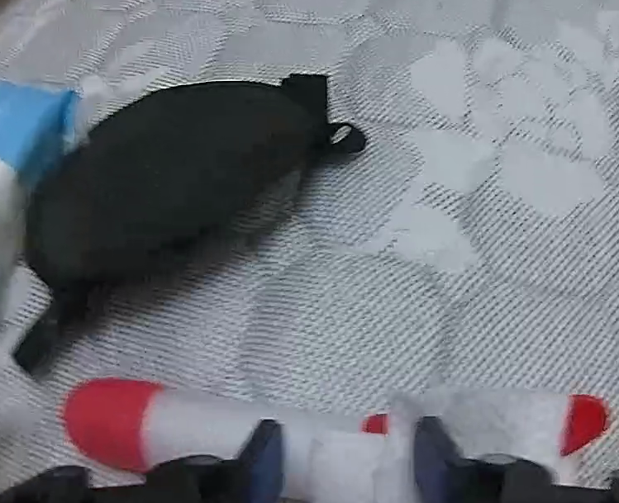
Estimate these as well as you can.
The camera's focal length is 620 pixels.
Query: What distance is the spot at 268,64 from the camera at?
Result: Depth: 12.3 inches.
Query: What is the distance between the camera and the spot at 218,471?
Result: About 3.6 inches.
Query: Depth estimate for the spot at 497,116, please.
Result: Around 10.7 inches.
